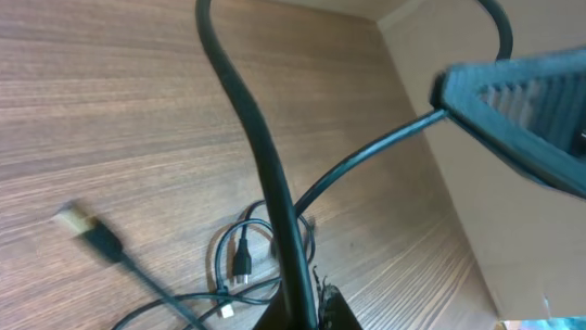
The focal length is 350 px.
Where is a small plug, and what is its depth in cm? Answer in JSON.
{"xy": [242, 256], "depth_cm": 41.6}
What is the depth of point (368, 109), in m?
0.724
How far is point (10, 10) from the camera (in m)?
0.337
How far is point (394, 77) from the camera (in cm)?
85.2
